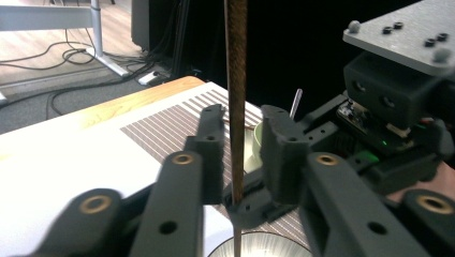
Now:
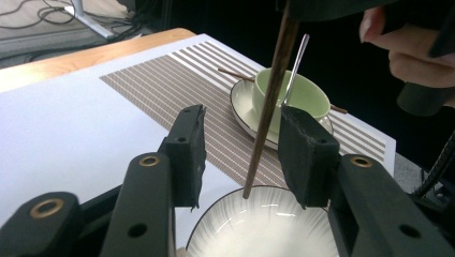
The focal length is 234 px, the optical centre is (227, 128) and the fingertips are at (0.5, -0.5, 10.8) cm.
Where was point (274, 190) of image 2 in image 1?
[268, 236]
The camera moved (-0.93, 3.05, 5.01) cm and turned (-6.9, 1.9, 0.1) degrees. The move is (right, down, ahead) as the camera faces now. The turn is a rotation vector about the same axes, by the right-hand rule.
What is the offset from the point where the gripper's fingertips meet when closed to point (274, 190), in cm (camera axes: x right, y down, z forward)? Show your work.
Match in image 1: (268, 236)
Lens distortion: small
Without the rotation = (268, 236) rotated by (6.9, -1.9, -0.1) degrees = (259, 203)
Shift in x = 259 - 274 = -15 px
Pixels from centre = 259 - 227 = 32 px
Depth = (focal length * move right - pixels from centre * move ahead) / shift = (234 * (-0.93) - 32 * 5.01) / (-15) = (-217.62 - 160.32) / (-15) = -377.94 / (-15) = 25.2 cm
Right of the camera = (x - centre x) * depth / focal length = (274 - 227) * 25.2 / 234 = 5.1 cm
Down from the camera = (y - centre y) * depth / focal length = (190 - 128) * 25.2 / 234 = 6.7 cm
From the fingertips = (right, down, depth) - fingertips = (5.1, 6.7, 25.2) - (0.5, -0.5, 10.8) = (4.6, 7.2, 14.4) cm
Between the fingers? no
